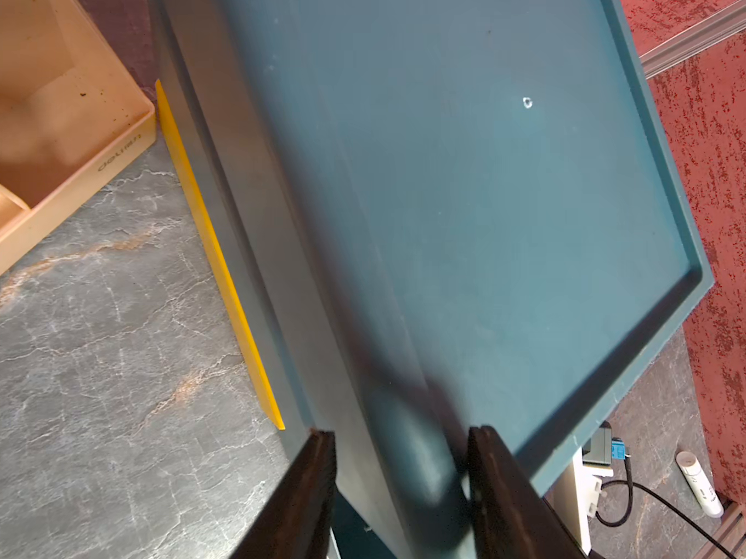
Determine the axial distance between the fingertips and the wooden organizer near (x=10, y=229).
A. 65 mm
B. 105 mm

B

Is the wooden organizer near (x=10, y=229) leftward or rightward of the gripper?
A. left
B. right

A

